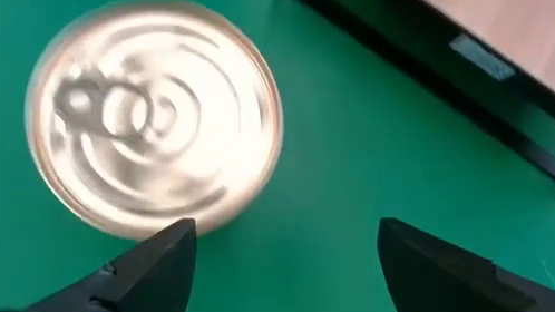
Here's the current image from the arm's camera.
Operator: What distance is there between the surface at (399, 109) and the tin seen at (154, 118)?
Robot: Roughly 0.130 metres in a straight line.
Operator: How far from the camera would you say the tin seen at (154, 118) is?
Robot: Somewhere near 0.133 metres.
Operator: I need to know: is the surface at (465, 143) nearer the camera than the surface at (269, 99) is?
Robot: No
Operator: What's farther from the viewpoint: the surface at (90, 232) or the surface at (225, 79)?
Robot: That would be the surface at (90, 232).
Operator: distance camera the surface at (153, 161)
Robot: About 0.131 metres.
